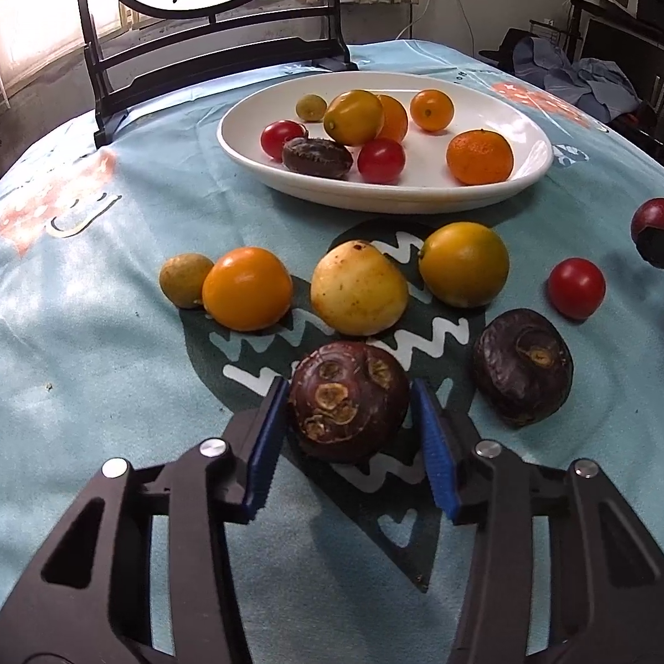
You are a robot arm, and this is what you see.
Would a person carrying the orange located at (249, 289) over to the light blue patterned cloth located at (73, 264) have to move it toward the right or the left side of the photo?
left
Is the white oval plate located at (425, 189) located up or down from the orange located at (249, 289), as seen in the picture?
up
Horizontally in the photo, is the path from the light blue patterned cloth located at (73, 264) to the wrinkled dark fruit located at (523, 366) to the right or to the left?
right
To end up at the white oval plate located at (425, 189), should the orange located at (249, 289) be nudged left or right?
right
